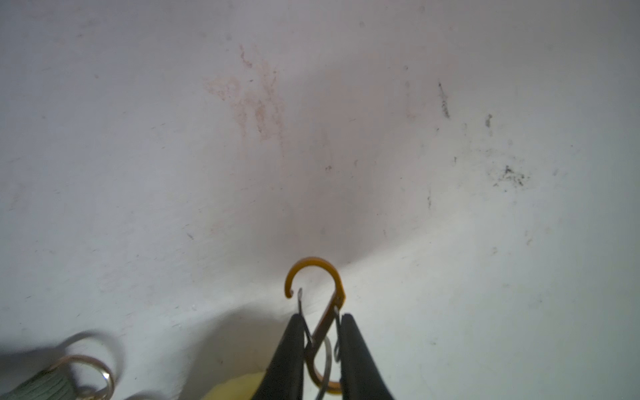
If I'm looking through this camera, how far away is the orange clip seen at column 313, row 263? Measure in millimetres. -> 131 millimetres from the camera.
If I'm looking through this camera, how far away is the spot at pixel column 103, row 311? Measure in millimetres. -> 116 millimetres from the camera.
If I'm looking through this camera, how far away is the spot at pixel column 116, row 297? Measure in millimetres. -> 117 millimetres from the camera.
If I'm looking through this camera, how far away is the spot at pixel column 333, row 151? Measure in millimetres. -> 131 millimetres from the camera.
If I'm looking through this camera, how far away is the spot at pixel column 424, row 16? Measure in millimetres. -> 136 millimetres from the camera.
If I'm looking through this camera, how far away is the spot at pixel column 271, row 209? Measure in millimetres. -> 127 millimetres from the camera.
